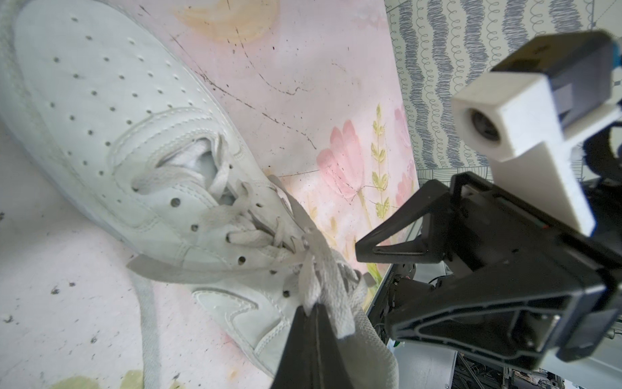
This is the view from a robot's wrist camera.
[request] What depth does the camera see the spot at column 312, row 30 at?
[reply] 26.8 centimeters
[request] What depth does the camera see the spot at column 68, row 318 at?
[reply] 12.6 centimeters
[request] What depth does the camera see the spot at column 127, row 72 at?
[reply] 9.7 centimeters
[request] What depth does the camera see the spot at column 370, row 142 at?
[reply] 37.3 centimeters
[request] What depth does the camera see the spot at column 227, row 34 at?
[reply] 19.0 centimeters
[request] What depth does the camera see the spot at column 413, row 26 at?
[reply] 46.6 centimeters
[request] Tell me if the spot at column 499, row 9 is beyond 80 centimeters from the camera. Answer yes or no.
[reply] no
